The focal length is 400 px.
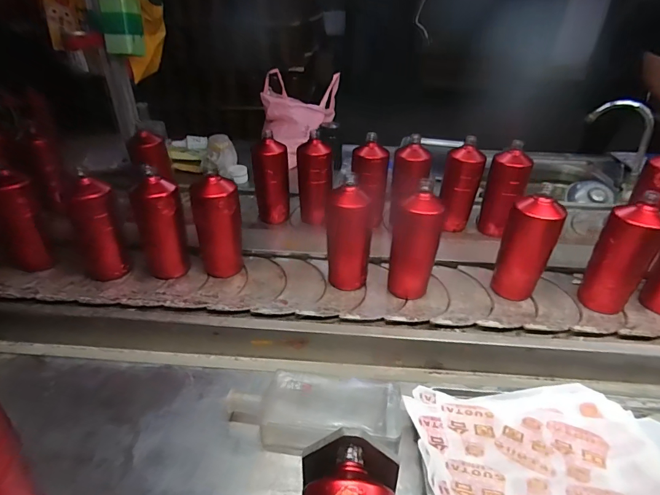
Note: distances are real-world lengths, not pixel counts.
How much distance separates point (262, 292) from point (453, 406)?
38.2cm

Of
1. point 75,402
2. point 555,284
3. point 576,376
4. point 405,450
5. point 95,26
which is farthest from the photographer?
point 95,26

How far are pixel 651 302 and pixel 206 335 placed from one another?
2.619 feet

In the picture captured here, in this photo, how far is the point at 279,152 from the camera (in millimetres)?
925

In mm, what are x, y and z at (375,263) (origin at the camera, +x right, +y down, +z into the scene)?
(98, 33, 843)

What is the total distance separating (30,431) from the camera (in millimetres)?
520

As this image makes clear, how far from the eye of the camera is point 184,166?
4.292 feet

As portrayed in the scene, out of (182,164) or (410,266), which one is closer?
(410,266)

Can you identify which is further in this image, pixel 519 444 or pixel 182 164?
pixel 182 164

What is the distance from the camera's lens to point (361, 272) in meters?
0.743

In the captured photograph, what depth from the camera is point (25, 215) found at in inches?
30.88

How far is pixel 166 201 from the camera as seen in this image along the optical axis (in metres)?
0.705

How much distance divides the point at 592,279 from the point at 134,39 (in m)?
1.224

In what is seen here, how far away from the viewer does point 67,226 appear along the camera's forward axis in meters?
0.743

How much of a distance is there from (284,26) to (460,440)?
214.7 cm

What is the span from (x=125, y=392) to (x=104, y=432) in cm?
6.3

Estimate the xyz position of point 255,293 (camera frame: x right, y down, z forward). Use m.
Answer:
(-0.140, 0.086, 0.743)

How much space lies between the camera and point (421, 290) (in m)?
0.729

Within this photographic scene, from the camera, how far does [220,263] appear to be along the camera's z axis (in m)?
0.775

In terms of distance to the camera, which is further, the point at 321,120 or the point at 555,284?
the point at 321,120

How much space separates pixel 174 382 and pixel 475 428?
431mm

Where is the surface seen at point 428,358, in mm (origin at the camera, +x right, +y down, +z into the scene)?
(164, 186, 659)

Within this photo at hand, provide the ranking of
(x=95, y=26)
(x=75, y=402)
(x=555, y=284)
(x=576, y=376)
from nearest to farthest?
(x=75, y=402) → (x=576, y=376) → (x=555, y=284) → (x=95, y=26)
